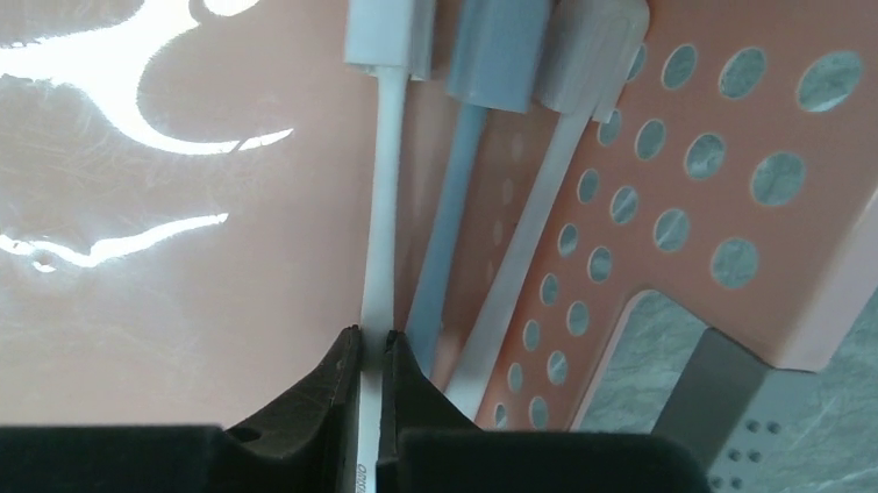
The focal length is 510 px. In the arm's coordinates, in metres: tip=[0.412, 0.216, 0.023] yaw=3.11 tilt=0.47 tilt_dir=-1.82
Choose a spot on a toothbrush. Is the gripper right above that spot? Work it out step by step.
Toothbrush: pixel (599, 28)
Spot straight below the gripper: (372, 325)
Offset right in the image ≈ 0.049 m
Offset up in the image ≈ 0.083 m
Image right, in the arm's axes = (cos(yaw), sin(yaw)) = (cos(3.11), sin(3.11)) = (-1.000, 0.032)
Image up, in the arm's axes = (-sin(yaw), cos(yaw)) = (-0.032, -1.000)
Move = offset right * image right + offset up * image up = 0.049 * (-1.000, 0.032) + 0.083 * (-0.032, -1.000) = (-0.052, -0.081) m
Target = tip + move = (0.412, 0.216) + (-0.052, -0.081) = (0.360, 0.135) m
Distance to move = sqrt((-0.052)^2 + (-0.081)^2) = 0.096 m
Lined up (within 0.02 m)? 0.096 >= 0.02, so no
